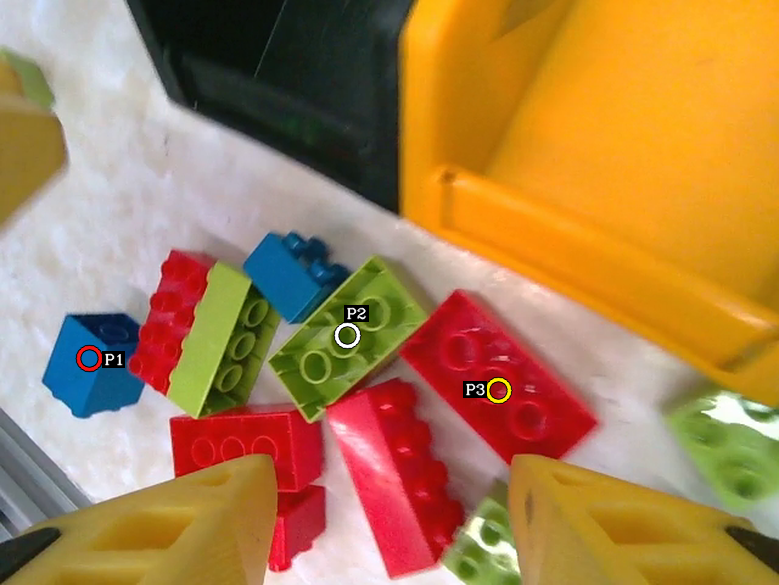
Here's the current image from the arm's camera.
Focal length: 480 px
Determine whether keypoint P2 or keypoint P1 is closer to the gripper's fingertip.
keypoint P2
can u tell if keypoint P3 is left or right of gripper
right
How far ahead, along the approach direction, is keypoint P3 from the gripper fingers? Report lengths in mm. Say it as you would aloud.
sixty-four millimetres
